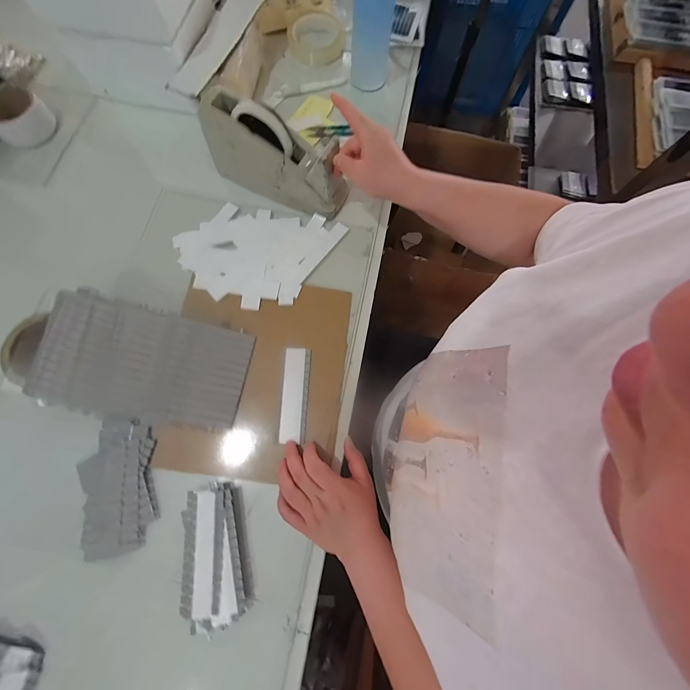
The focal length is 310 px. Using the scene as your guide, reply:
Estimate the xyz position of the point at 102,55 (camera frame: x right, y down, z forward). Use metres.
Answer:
(-0.382, -0.455, 0.483)

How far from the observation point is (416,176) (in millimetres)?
373

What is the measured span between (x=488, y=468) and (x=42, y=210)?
2.494 ft

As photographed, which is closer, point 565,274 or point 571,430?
point 571,430

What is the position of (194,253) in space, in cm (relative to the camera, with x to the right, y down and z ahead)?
(-22.7, -13.7, 46.2)

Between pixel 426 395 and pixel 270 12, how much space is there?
74.7cm

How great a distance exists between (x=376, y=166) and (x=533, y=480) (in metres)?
0.364

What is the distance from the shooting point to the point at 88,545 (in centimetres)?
35.4

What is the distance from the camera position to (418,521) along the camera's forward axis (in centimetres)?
27.7

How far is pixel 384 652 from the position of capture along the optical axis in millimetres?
322

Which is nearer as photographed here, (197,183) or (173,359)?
(173,359)

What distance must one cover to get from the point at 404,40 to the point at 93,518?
919 millimetres

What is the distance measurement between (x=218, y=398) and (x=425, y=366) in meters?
0.261

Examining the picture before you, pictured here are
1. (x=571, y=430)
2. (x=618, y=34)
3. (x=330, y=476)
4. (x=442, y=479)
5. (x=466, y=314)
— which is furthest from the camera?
(x=618, y=34)

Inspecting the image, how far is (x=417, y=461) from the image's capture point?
299 mm

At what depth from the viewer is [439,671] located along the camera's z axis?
22.9cm

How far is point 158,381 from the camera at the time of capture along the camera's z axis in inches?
14.66

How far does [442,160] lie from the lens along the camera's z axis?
2.997 feet

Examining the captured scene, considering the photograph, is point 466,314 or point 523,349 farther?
point 466,314

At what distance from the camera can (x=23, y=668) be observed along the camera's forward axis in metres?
0.327

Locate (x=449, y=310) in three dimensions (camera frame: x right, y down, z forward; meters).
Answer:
(0.308, -0.103, 0.907)

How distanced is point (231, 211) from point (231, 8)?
377mm

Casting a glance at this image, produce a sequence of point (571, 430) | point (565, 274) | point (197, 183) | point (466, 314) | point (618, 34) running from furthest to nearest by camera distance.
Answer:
point (618, 34)
point (197, 183)
point (466, 314)
point (565, 274)
point (571, 430)
